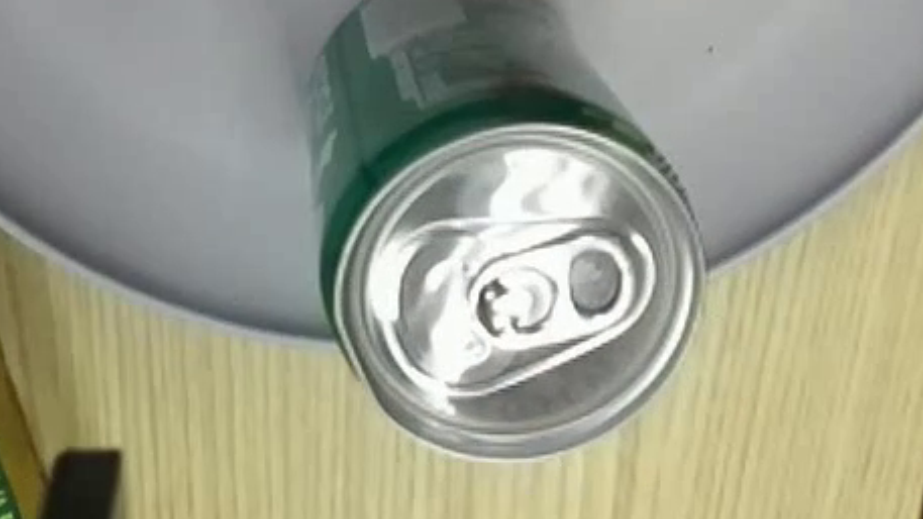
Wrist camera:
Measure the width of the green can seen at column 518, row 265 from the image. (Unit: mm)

52

